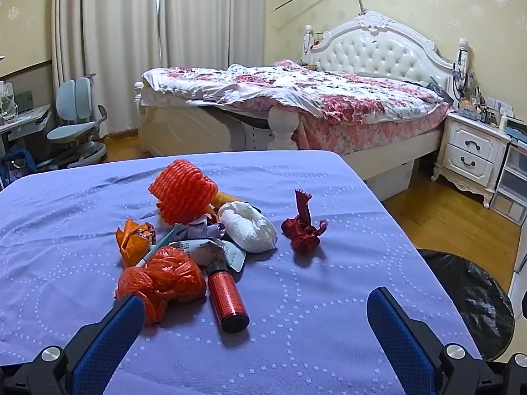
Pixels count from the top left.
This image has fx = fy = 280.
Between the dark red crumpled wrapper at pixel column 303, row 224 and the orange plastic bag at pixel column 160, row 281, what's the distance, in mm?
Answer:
I'd say 164 millimeters.
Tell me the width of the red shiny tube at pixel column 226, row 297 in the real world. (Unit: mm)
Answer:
That'd be about 23 millimeters.
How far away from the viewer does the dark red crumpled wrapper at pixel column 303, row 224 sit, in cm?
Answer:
30 centimeters, roughly.
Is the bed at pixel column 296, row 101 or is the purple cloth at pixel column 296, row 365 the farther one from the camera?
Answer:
The bed is the more distant one.
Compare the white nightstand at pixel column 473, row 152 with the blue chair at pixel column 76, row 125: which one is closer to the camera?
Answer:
The white nightstand is nearer the lens.
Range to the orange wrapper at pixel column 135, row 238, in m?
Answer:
Around 0.26 meters.
